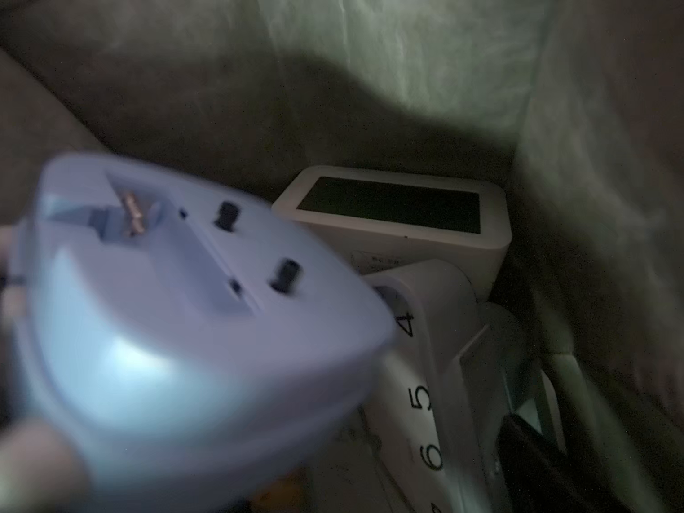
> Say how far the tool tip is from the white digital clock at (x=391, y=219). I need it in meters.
0.104
